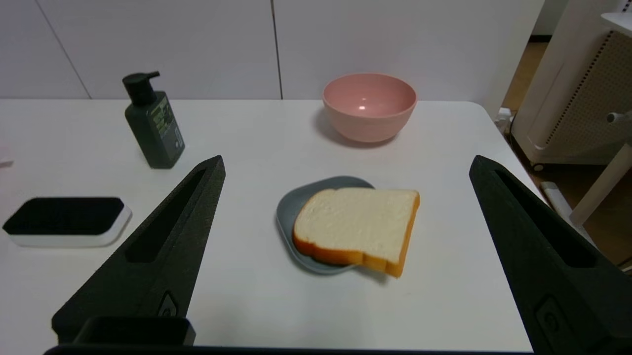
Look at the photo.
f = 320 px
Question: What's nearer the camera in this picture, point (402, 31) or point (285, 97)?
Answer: It looks like point (402, 31) is nearer.

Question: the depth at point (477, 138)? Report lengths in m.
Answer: 0.538 metres or so.

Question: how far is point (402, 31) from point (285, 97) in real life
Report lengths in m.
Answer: Around 0.249 metres.

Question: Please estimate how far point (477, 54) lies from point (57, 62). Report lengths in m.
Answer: Best guess: 0.791 metres.

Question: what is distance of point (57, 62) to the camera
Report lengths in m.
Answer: I'd say 0.616 metres.

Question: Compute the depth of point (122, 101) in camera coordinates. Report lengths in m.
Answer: 0.655 metres, roughly.

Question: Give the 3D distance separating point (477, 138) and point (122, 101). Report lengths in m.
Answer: Around 0.688 metres.

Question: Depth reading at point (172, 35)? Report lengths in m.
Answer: The camera is 0.570 metres from point (172, 35).

